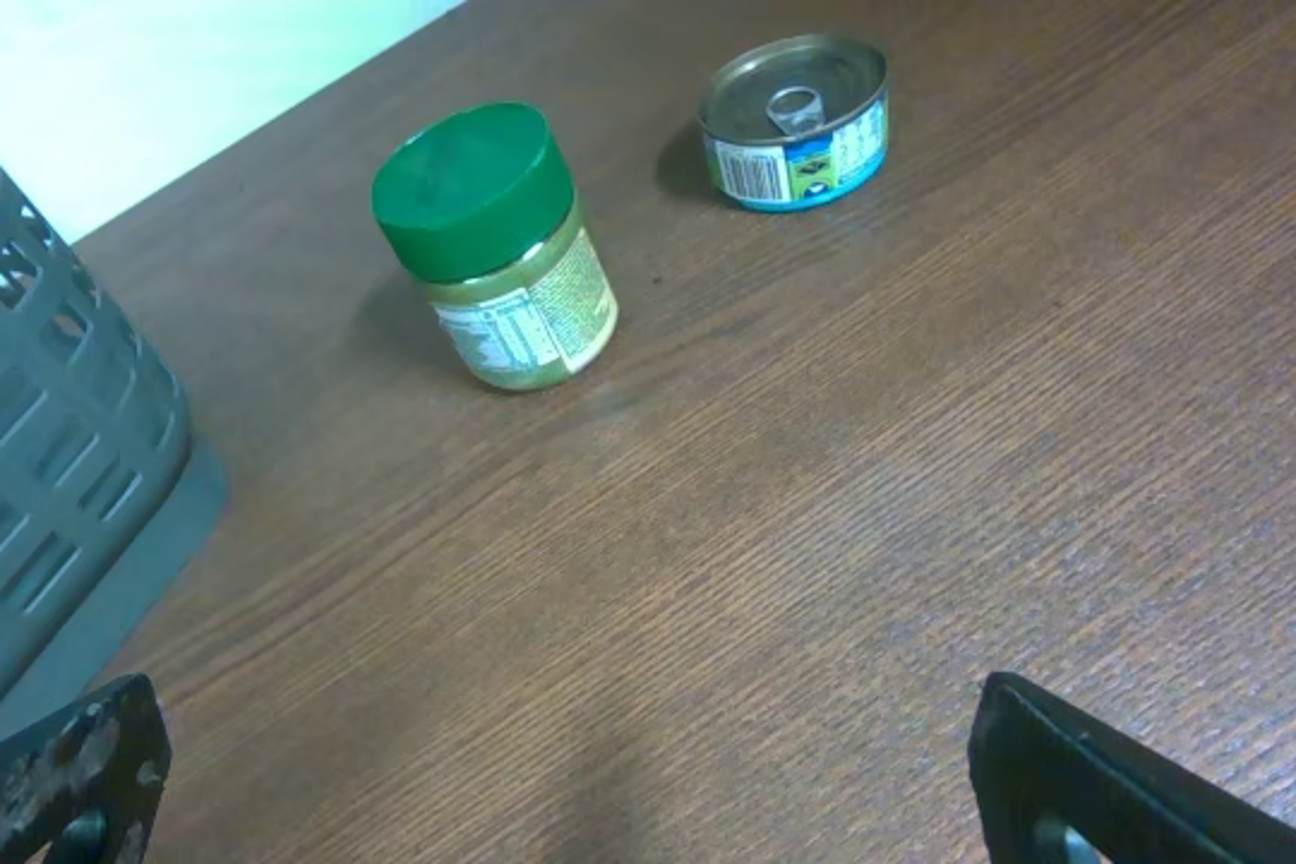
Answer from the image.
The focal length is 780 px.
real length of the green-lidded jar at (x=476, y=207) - 101mm
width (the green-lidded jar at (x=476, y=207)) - 57mm
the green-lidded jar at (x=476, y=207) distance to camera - 240mm
